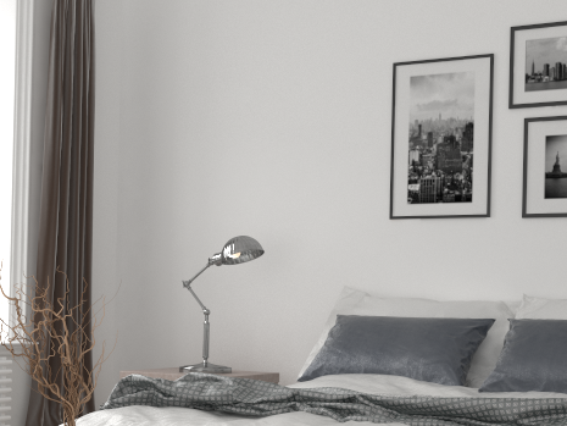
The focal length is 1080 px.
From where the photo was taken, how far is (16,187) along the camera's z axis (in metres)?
5.86

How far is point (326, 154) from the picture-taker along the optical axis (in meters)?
5.84

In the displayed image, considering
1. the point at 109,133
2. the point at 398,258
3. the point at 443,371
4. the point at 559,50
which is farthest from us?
the point at 109,133

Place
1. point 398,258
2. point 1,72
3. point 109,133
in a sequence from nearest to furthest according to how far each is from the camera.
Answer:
point 398,258, point 1,72, point 109,133

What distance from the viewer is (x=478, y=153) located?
5393 mm

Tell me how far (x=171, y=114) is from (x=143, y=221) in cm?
65

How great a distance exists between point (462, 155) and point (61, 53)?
224 centimetres

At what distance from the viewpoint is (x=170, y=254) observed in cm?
631

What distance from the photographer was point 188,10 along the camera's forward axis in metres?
6.39

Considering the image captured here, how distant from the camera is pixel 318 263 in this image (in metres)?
5.80

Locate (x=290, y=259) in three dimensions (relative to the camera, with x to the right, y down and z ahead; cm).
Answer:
(4, 25, 589)

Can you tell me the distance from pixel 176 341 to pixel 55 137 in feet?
4.35

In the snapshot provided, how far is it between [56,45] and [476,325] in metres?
2.77

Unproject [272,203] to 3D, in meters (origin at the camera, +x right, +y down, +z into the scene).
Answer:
(-0.06, -0.05, 5.98)

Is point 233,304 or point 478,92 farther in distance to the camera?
point 233,304

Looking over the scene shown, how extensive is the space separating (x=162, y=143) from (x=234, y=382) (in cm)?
265

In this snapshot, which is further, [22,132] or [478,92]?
[22,132]

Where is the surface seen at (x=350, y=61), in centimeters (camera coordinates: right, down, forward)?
(36, -80, 582)

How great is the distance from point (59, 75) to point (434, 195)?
7.04ft

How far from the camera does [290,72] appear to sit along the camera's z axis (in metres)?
6.00

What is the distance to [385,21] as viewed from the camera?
5.73 metres

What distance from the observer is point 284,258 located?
592 cm
